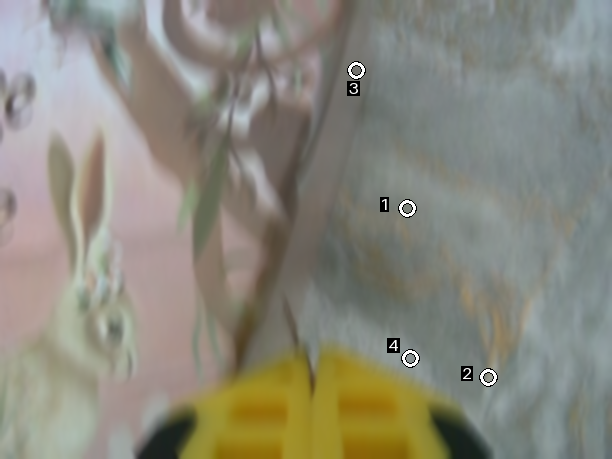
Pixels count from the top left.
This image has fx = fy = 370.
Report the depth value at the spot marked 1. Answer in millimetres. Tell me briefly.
Along the camera's viewing axis, the spot marked 1 is 154mm out.
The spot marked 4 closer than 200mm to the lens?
yes
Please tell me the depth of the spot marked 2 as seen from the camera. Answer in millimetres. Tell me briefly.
The spot marked 2 appears at a camera distance of 144mm.
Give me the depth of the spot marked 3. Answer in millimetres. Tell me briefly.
Along the camera's viewing axis, the spot marked 3 is 160mm out.
